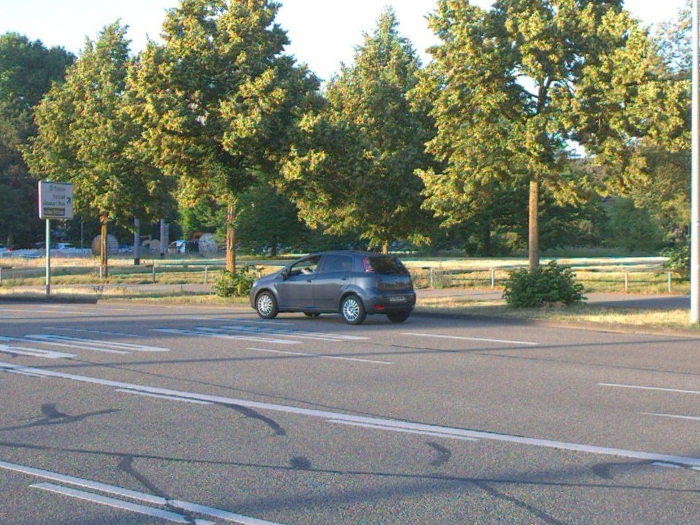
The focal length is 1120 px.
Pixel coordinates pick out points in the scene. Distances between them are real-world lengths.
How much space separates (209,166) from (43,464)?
2618 centimetres

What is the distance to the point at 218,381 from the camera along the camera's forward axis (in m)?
12.8

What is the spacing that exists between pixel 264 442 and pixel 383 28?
3275 cm

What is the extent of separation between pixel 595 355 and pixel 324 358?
4190 millimetres

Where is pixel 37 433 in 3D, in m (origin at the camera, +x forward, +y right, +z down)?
(9.14, -2.55, 1.33)

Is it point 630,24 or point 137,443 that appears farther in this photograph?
point 630,24

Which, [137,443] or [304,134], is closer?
[137,443]

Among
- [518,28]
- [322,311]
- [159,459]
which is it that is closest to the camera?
[159,459]

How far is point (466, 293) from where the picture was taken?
33.6 metres

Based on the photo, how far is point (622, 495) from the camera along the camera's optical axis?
7.06m

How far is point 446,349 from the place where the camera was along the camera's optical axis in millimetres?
17661

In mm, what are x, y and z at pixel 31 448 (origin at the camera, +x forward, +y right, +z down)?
(8400, -2383, 1329)

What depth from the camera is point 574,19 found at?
88.5 feet

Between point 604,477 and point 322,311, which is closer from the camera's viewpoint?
point 604,477

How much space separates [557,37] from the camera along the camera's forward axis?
2490 centimetres

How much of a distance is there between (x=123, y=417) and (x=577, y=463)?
4071mm

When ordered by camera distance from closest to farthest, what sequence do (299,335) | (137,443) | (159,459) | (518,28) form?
(159,459)
(137,443)
(299,335)
(518,28)

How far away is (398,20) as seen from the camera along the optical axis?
132ft

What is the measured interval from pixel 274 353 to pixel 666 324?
9.25m

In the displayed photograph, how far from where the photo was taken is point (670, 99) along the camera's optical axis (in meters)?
24.6

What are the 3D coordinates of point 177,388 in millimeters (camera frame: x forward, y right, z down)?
(11976, -1837, 1287)

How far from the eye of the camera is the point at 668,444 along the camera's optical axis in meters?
9.14

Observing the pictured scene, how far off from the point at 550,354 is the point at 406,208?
68.7ft
